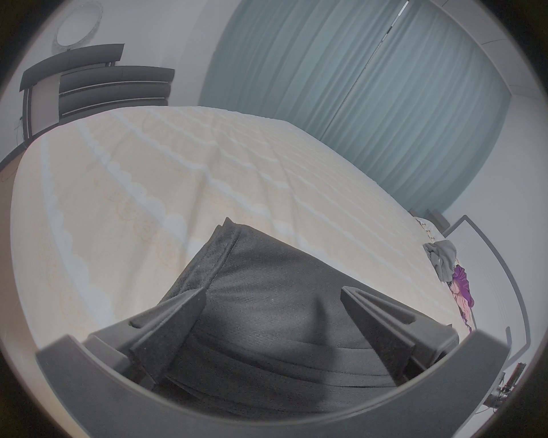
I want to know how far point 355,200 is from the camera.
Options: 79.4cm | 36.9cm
36.9cm
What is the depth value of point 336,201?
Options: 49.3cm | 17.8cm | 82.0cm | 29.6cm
29.6cm
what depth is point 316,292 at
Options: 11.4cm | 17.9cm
11.4cm
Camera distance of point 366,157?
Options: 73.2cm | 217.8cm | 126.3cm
126.3cm
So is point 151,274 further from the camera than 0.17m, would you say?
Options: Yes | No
No
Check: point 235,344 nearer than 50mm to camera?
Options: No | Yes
No
